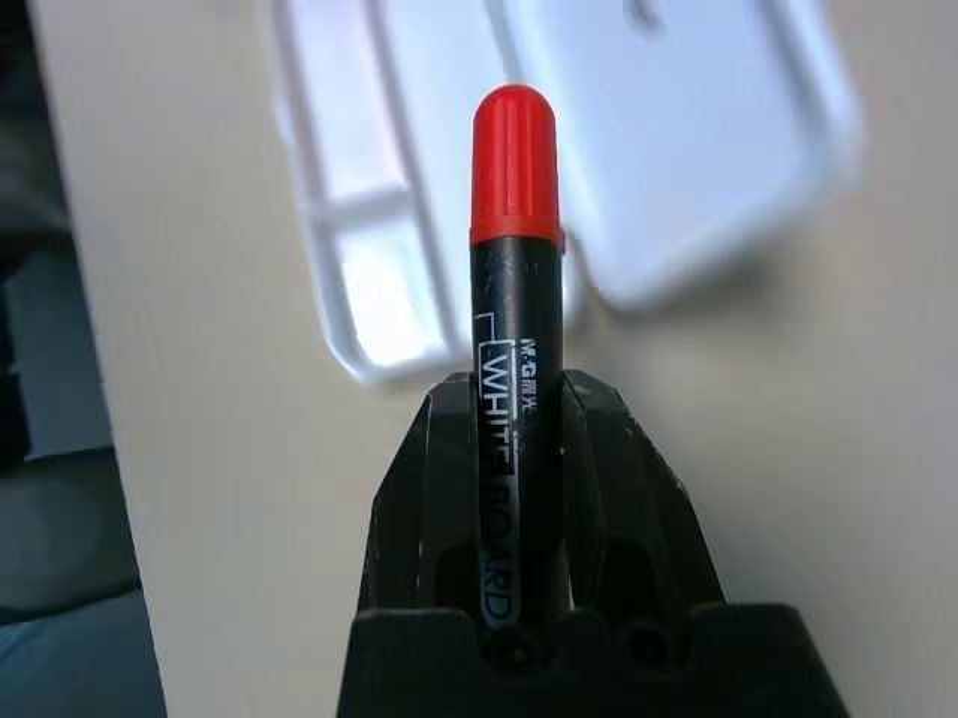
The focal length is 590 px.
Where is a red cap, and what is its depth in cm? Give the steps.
Position in the image: (514, 127)
Endpoints: (473, 165), (556, 165)
Size in the image = 556 - 473 = 83 px
Real size ≈ 1.7 cm
Depth = focal length × real size / size in the image = 590 × 1.7 / 83 = 12.1 cm
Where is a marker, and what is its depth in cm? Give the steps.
Position in the image: (517, 232)
Endpoints: (473, 357), (560, 356)
Size in the image = √((560 - 473)² + (357 - 356)²) = 87 px
Real size ≈ 1.7 cm
Depth = focal length × real size / size in the image = 590 × 1.7 / 87 = 11.5 cm
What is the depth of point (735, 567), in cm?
18.2
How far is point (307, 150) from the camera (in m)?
0.22
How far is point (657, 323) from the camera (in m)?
0.20
